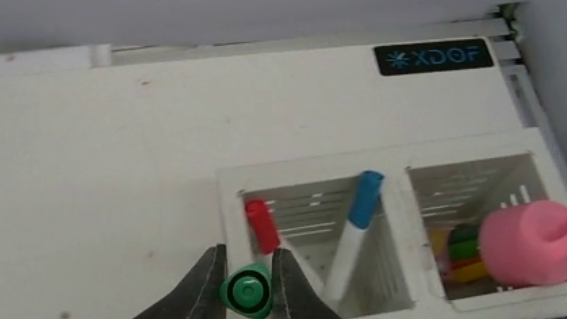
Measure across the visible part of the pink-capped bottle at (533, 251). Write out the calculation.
Physical span ≈ 4.0 cm
Edge pixels: (533, 203), (533, 284)
Span in pixels = 284 − 203 = 81 px
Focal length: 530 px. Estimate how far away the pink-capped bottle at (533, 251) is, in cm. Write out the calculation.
Depth = focal length × physical span ÷ span in pixels = 530 × 4.0 ÷ 81 = 26.2 cm
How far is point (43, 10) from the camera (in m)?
0.451
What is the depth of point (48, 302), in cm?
38.0
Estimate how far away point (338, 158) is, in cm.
28.9
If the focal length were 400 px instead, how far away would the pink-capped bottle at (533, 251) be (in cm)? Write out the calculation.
Depth = focal length × physical span ÷ span in pixels = 400 × 4.0 ÷ 81 = 19.8 cm
